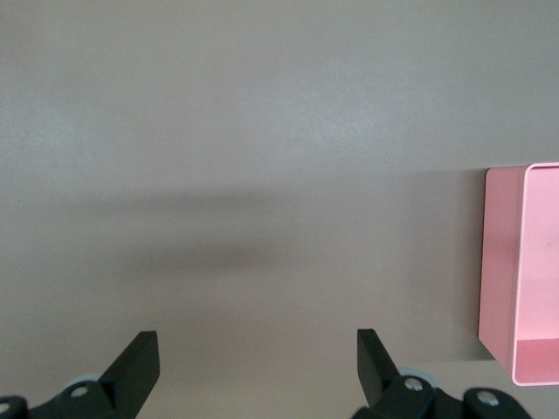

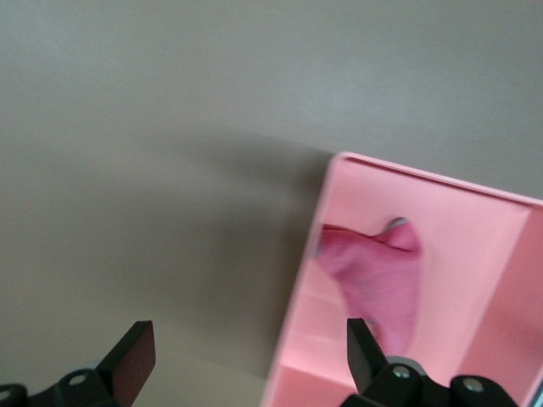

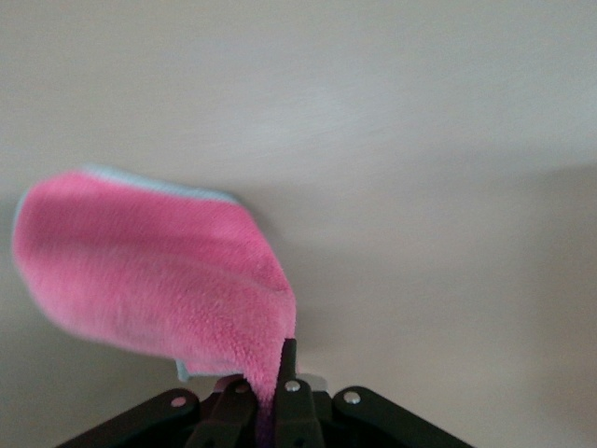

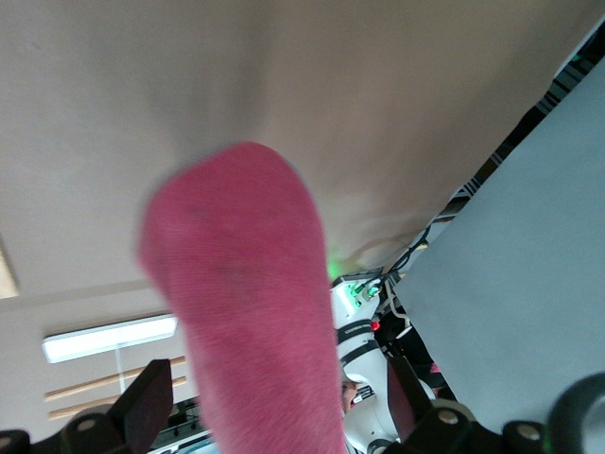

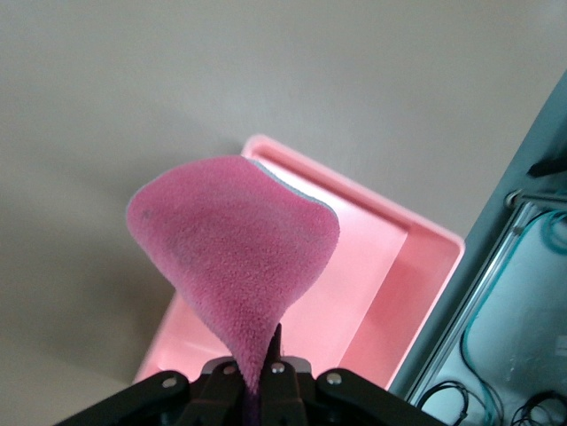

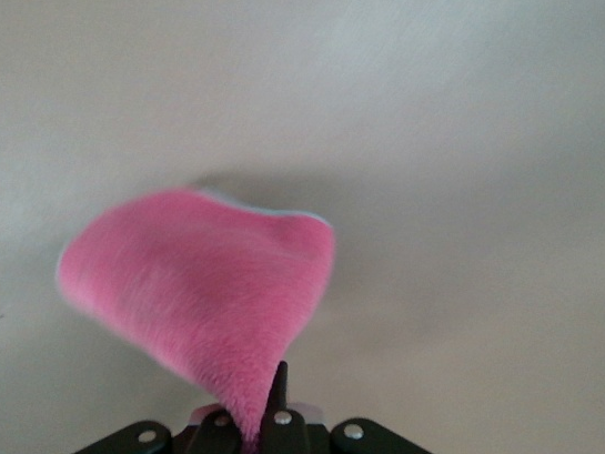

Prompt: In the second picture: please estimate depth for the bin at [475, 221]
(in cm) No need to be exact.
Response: 37

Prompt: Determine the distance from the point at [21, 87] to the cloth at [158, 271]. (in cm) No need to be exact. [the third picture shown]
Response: 12

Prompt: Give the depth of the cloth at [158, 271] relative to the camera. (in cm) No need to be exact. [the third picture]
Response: 17

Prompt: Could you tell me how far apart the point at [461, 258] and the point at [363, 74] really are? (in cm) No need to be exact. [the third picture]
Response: 13

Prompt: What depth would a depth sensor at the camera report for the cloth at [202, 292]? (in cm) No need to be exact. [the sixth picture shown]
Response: 15

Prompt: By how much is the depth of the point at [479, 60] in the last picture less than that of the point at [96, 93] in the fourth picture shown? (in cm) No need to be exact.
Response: 10

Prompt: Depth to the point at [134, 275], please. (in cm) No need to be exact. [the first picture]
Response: 56

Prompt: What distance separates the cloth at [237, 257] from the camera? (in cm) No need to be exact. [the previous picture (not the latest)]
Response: 15

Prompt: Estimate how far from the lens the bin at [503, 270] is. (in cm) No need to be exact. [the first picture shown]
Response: 49

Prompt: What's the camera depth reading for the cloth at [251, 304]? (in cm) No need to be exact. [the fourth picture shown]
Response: 21

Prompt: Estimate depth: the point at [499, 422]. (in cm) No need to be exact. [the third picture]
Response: 26

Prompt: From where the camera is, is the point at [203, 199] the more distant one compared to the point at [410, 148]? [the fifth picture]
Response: no

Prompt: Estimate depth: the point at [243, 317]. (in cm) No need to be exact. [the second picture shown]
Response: 44

